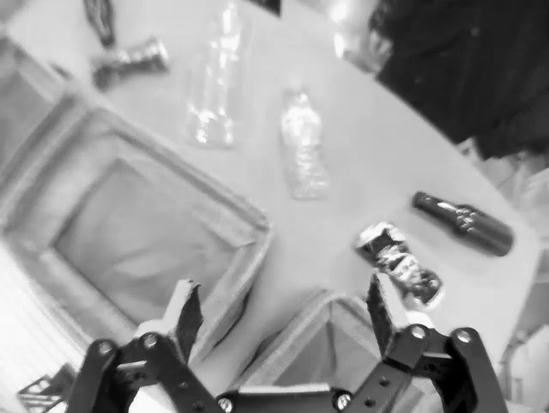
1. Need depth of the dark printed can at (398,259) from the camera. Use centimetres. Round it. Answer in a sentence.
In camera coordinates, the dark printed can at (398,259) has a depth of 37 cm.
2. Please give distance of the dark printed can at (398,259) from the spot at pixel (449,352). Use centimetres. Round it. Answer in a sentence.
Between the dark printed can at (398,259) and the spot at pixel (449,352), the distance is 30 cm.
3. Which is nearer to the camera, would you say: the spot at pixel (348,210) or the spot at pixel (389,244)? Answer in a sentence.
Out of the spot at pixel (348,210) and the spot at pixel (389,244), closest to the camera is the spot at pixel (389,244).
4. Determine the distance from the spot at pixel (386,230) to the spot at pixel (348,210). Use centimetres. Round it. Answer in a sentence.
The vector from the spot at pixel (386,230) to the spot at pixel (348,210) has a length of 7 cm.
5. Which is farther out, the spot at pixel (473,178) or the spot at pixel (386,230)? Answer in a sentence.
In this photo, of the spot at pixel (473,178) and the spot at pixel (386,230), the more distant one is the spot at pixel (473,178).
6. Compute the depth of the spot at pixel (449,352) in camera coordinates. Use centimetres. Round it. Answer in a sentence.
The range from the camera to the spot at pixel (449,352) is 9 cm.
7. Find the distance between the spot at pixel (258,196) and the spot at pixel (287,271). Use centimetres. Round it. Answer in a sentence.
Going straight from the spot at pixel (258,196) to the spot at pixel (287,271) covers 11 cm.
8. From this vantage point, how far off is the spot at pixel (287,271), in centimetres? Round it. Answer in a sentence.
The camera is separated from the spot at pixel (287,271) by 40 cm.
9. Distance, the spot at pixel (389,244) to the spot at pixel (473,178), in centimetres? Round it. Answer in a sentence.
The distance from the spot at pixel (389,244) to the spot at pixel (473,178) is 25 cm.
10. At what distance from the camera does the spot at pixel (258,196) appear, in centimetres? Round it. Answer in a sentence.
The distance between the lens and the spot at pixel (258,196) is 42 cm.
